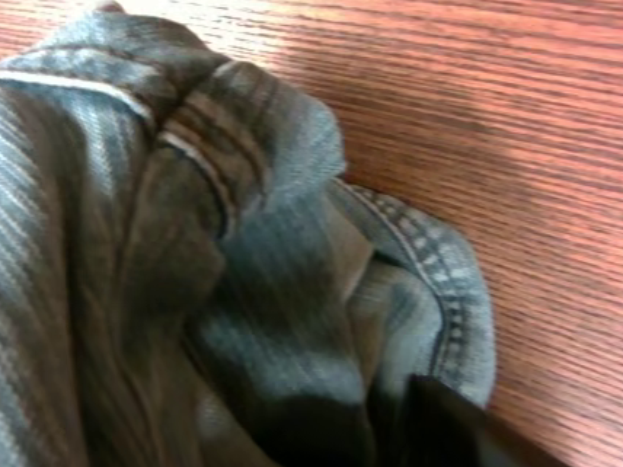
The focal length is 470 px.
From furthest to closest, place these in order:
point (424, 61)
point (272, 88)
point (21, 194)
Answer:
point (424, 61) → point (272, 88) → point (21, 194)

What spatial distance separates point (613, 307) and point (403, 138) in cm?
6.2

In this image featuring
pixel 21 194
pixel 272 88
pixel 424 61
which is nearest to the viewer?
pixel 21 194

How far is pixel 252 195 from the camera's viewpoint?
0.082 meters

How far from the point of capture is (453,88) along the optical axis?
118 millimetres

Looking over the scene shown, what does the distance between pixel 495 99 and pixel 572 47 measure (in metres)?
0.018

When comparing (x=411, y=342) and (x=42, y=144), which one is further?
(x=411, y=342)

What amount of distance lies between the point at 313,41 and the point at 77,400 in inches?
4.07

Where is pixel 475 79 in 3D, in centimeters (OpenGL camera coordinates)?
(3.8, 3.6, -11.6)

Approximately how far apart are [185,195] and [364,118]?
0.219 ft

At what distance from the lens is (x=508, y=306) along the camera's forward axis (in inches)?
4.97

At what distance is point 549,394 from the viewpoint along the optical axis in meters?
0.128

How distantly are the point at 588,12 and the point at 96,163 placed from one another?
105 mm

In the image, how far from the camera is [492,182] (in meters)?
0.120

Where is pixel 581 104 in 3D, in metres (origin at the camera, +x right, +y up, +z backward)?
(0.058, 0.028, -0.111)

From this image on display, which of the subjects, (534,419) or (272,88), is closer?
(272,88)

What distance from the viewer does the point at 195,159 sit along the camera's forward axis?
7.5cm

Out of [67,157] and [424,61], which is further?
[424,61]

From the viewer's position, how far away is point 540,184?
11.7 cm

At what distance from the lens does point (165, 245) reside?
0.072 metres

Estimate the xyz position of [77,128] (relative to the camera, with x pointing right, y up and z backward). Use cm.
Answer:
(-3.6, 1.6, -6.9)

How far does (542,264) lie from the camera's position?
0.121 metres

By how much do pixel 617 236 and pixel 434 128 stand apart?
47 millimetres
